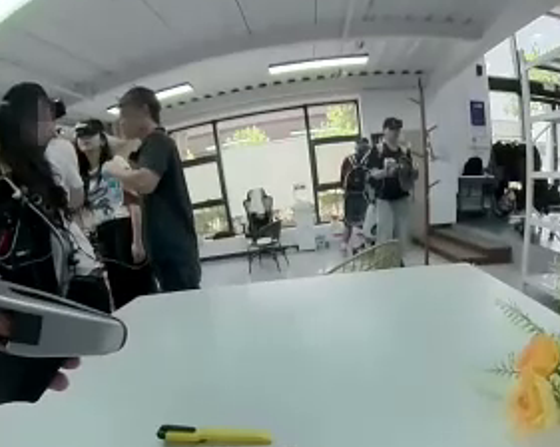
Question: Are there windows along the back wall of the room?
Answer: Yes, there are.

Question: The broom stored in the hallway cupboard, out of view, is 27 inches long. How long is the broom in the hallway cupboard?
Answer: 27 inches

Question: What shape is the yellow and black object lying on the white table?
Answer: It is long, thin and mostly straight.

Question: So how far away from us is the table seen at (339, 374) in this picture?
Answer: 27.2 cm.

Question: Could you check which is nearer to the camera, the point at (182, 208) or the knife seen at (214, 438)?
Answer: The knife seen at (214, 438).

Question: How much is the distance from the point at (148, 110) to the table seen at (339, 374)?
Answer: 154.0 cm.

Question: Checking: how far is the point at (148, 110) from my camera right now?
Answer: 145.1 cm.

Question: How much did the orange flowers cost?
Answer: Can't tell from the photo.

